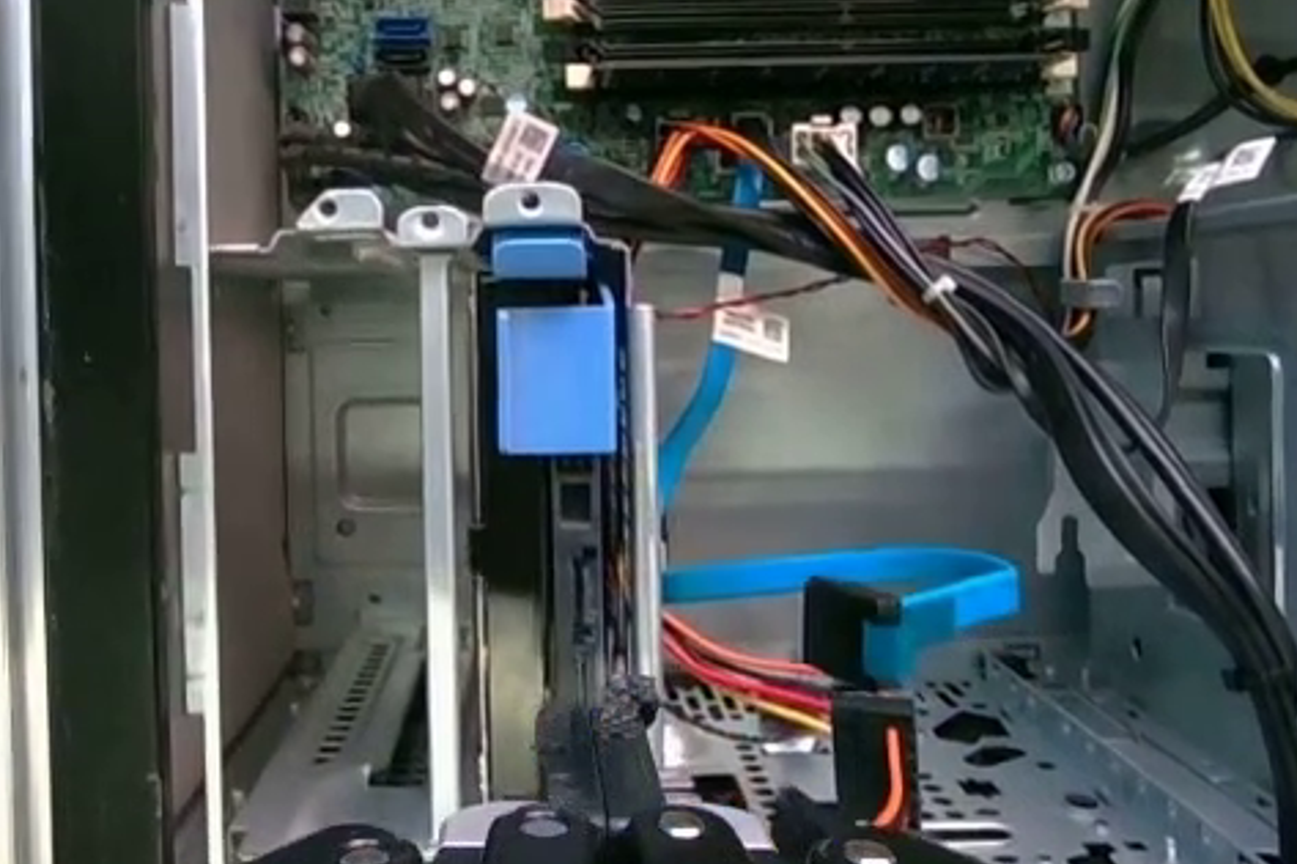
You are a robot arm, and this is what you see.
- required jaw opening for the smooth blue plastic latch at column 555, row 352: 2.1 cm
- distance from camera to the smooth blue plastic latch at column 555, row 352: 19.3 cm
